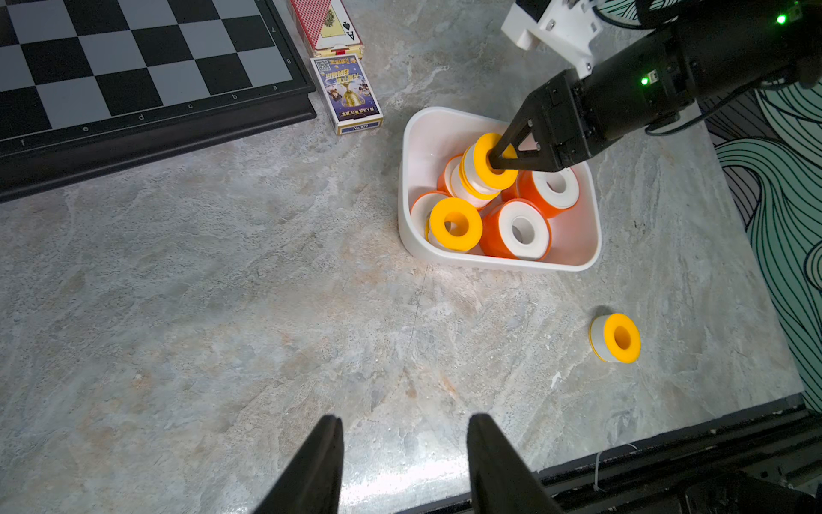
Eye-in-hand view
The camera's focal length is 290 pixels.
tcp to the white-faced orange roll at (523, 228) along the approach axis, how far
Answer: 0.260 meters
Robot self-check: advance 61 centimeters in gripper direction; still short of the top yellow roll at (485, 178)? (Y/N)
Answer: N
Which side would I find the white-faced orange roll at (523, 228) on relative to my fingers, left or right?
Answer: right
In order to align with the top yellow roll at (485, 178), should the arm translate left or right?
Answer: right
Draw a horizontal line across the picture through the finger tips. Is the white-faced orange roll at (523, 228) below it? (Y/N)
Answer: N
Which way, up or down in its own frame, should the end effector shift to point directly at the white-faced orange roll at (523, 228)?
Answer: down
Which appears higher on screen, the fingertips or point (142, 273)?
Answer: point (142, 273)
